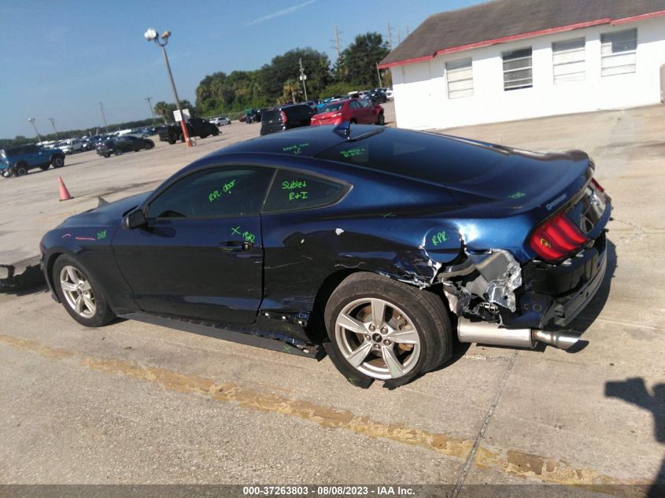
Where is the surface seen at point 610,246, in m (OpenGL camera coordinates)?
(2.74, 0.02, -5.04)

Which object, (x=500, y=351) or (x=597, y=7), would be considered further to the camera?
(x=597, y=7)

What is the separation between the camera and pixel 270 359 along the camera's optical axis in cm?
397

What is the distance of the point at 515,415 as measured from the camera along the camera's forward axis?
290 centimetres

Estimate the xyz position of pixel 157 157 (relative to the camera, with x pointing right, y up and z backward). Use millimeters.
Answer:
(-9513, 4971, -27812)

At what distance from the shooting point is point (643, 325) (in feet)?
11.7

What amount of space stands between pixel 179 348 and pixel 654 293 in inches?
153

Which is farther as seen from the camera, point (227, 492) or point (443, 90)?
point (443, 90)

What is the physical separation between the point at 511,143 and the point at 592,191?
1017 centimetres

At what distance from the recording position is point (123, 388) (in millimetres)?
3855

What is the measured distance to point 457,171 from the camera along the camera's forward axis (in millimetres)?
3322

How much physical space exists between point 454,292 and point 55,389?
316cm

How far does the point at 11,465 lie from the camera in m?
3.14

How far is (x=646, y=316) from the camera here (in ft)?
12.0

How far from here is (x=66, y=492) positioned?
2838mm

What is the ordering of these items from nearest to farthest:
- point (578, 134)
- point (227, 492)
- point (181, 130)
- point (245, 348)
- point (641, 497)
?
point (641, 497) → point (227, 492) → point (245, 348) → point (578, 134) → point (181, 130)

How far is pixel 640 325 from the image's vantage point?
3.56m

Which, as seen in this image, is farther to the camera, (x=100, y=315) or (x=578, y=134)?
(x=578, y=134)

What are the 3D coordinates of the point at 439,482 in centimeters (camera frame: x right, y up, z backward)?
(53, -116, -253)

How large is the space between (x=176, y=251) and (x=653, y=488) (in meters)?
3.28

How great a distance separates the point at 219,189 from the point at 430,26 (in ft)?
67.8

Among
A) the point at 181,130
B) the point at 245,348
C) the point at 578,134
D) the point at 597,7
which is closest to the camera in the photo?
the point at 245,348

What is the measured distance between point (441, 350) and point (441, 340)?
0.07 meters
